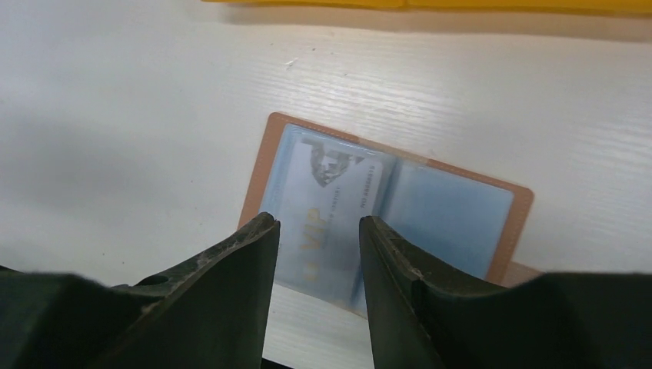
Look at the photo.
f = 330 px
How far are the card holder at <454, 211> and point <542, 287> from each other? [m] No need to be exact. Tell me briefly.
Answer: Somewhere around 0.16 meters.
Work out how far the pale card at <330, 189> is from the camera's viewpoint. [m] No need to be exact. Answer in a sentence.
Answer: The depth is 0.21 meters.
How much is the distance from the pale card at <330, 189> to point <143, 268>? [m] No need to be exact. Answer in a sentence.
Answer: My estimate is 0.15 meters.
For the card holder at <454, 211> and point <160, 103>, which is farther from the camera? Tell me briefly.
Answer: Point <160, 103>, by depth.
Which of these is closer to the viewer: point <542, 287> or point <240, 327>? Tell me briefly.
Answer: Should be point <542, 287>.
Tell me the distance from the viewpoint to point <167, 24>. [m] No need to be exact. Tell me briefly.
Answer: Maybe 0.23 meters.
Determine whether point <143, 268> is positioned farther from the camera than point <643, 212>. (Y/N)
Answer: Y
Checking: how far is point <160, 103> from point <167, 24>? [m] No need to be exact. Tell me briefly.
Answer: About 0.05 meters, straight-line.
